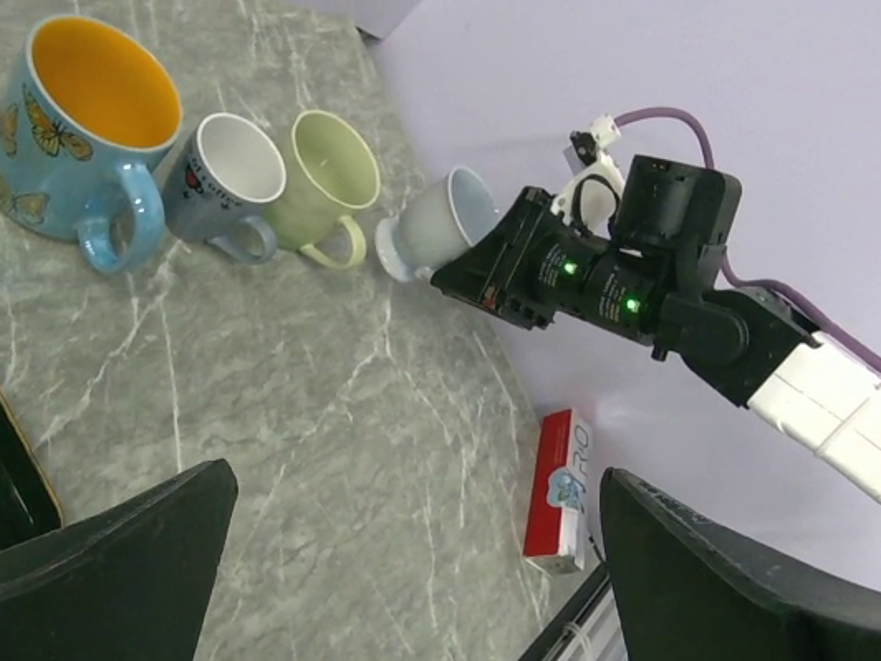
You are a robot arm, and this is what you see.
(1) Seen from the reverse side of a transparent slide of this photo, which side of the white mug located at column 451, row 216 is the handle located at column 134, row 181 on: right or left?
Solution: right
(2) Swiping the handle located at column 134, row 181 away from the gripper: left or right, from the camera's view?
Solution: left
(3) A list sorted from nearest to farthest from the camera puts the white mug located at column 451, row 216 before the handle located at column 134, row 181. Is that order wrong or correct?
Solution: wrong
